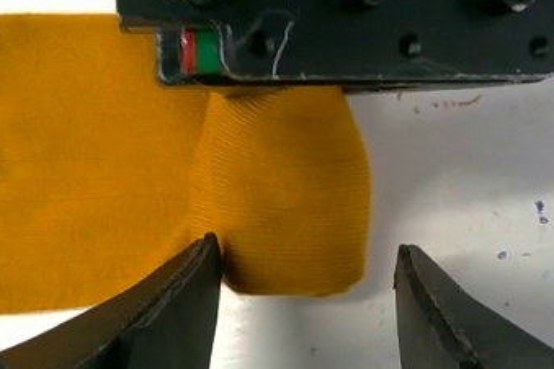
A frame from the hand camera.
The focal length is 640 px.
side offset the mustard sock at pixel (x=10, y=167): 3.3 inches left.
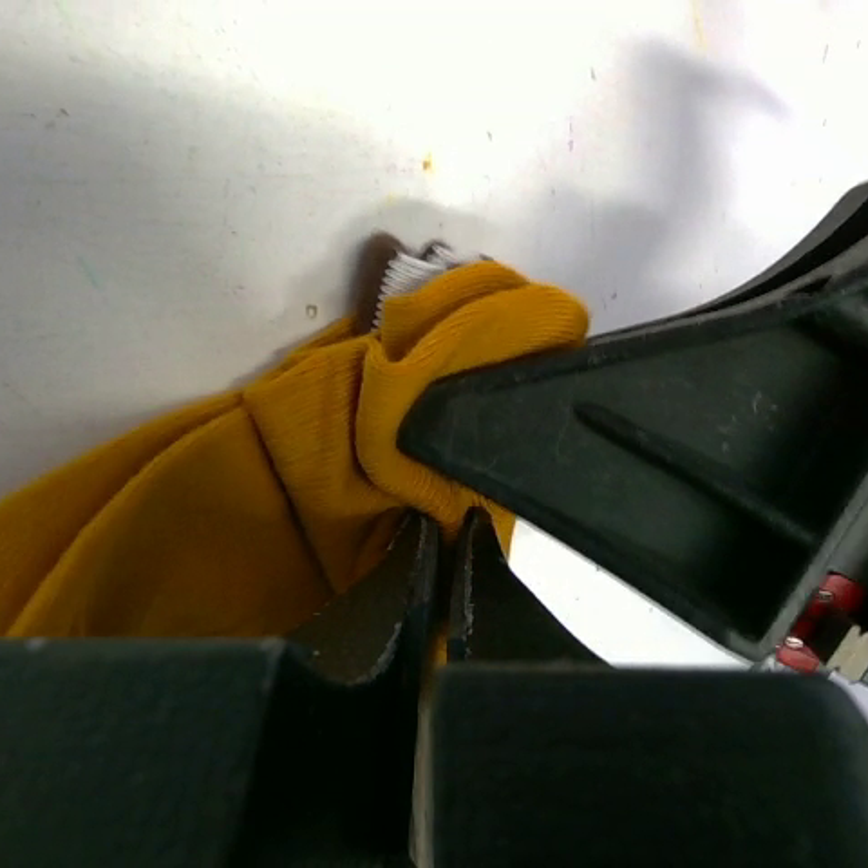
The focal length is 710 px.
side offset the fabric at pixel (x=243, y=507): 1.5 inches left.
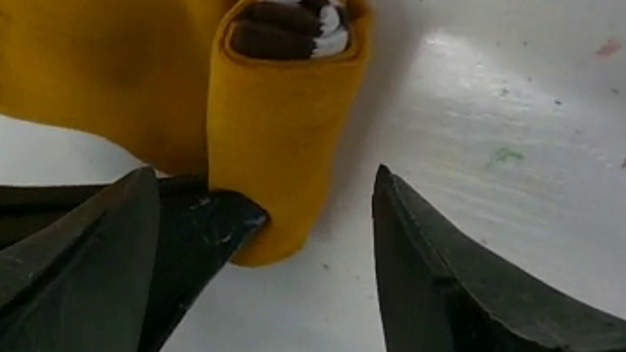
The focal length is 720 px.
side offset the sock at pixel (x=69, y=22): 2.9 inches left.
